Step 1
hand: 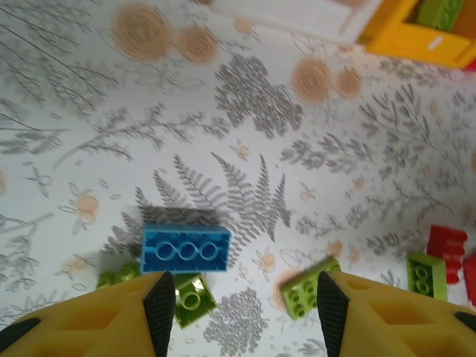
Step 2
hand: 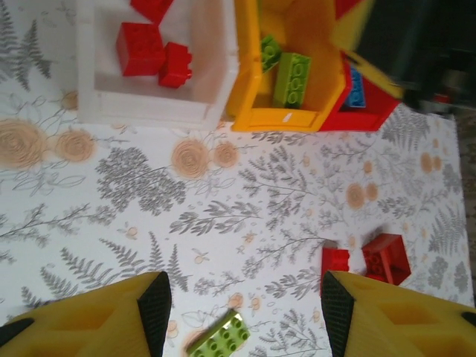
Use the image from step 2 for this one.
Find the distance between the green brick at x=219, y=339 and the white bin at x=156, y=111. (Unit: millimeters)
231
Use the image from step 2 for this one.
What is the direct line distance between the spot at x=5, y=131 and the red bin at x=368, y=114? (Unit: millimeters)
395
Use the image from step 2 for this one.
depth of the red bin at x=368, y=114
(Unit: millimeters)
388
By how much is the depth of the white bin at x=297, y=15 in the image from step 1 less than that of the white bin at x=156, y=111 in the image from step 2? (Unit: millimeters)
37
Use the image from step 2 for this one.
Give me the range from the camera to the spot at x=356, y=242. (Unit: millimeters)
424
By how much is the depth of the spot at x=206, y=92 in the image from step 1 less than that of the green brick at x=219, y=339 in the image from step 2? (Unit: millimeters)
64
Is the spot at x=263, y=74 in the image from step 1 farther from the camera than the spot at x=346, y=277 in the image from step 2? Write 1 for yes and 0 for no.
1
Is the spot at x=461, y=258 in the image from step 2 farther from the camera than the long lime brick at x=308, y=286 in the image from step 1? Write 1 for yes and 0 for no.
1
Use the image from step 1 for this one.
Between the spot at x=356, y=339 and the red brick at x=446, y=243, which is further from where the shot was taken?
red brick at x=446, y=243
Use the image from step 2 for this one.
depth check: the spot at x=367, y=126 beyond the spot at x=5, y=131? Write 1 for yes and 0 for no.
1
